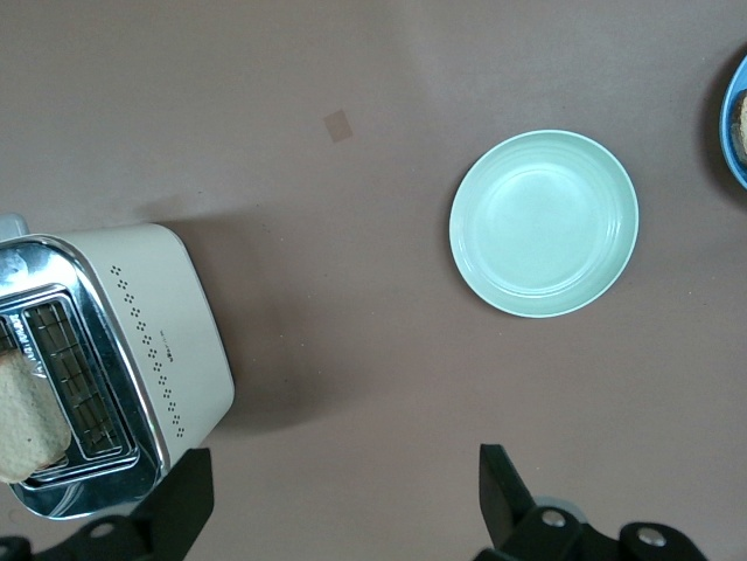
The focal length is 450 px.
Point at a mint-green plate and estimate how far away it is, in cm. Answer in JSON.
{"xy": [543, 227], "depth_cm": 49.8}
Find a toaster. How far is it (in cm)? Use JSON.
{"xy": [105, 309], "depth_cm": 36.5}
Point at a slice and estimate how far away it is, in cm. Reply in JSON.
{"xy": [35, 429], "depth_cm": 37.9}
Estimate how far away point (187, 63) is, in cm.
49.6
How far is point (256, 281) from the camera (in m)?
0.537
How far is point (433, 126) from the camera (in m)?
0.492
